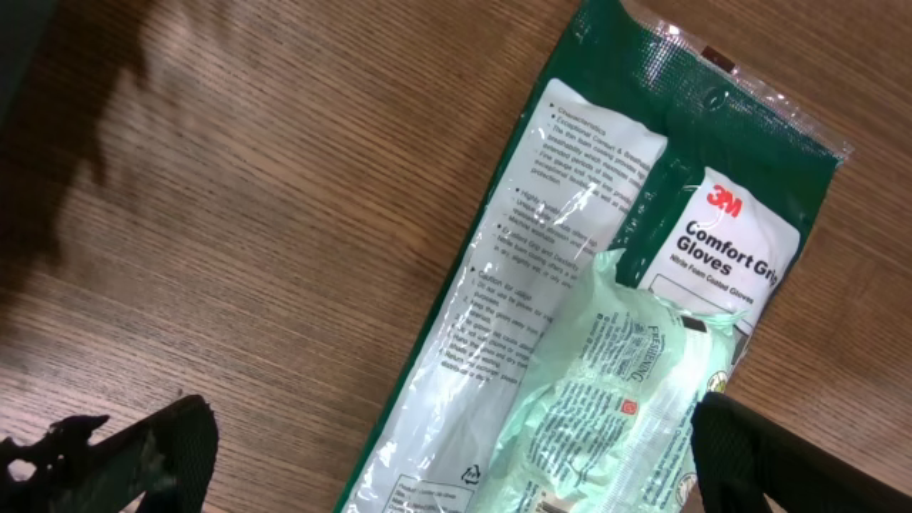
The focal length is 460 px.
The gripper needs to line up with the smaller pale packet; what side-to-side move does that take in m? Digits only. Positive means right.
+0.058
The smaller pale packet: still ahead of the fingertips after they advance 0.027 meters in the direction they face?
yes
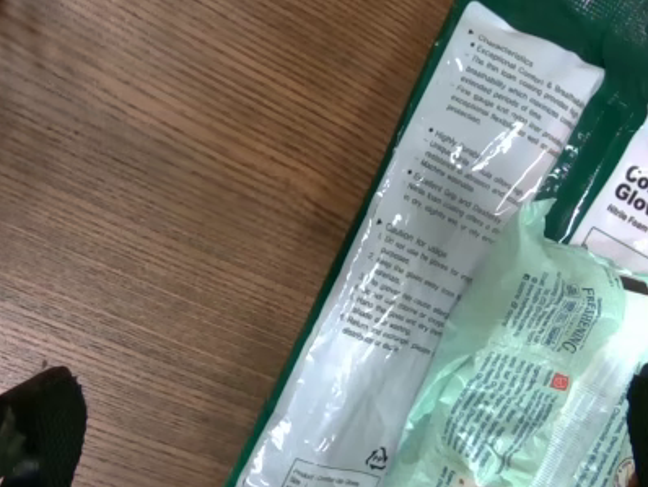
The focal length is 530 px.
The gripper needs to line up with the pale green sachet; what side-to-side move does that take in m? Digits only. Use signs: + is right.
+0.057
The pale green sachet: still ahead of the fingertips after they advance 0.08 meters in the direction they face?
no
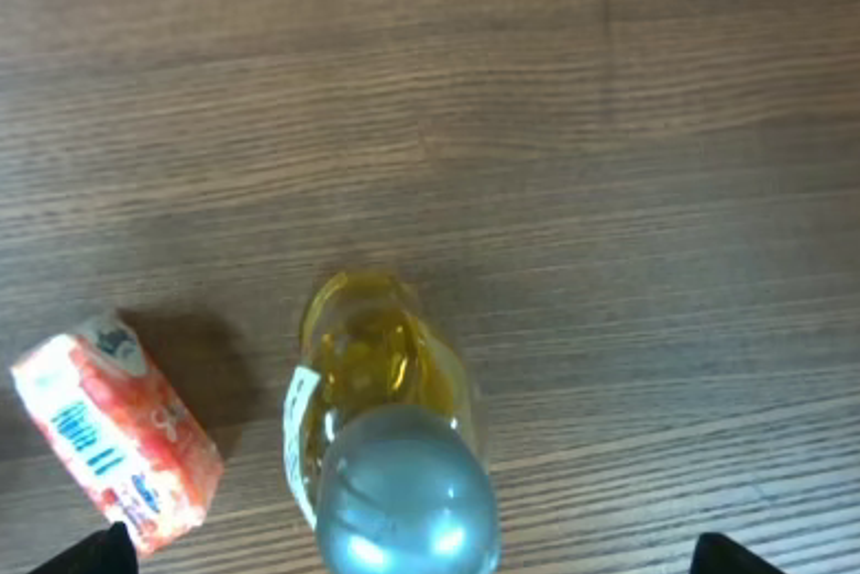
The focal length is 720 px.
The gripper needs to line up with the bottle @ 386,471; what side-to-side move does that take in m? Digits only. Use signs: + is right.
-0.004
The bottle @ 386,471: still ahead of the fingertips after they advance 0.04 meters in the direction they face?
no
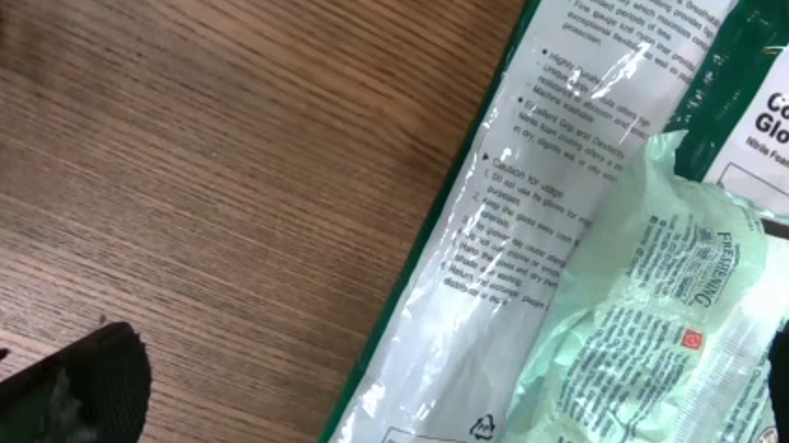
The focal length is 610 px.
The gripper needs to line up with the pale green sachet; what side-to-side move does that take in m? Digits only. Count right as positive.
+0.057
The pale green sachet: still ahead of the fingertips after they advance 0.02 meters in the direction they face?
yes
